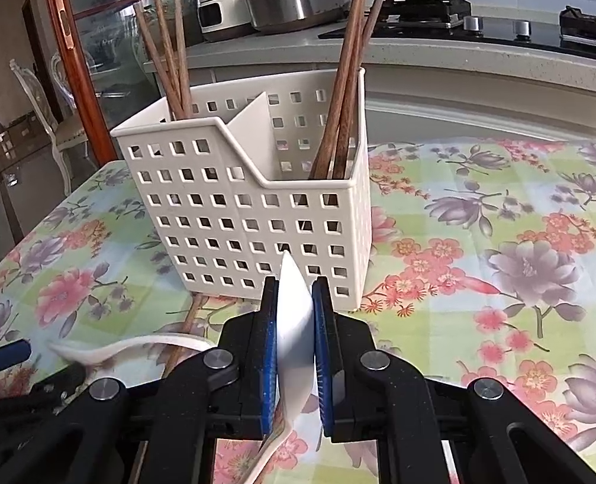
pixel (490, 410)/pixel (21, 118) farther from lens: pixel (21, 118)
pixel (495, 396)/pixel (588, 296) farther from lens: pixel (588, 296)
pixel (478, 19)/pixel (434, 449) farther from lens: pixel (478, 19)
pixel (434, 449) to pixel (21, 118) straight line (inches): 244.3
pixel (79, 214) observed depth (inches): 17.7
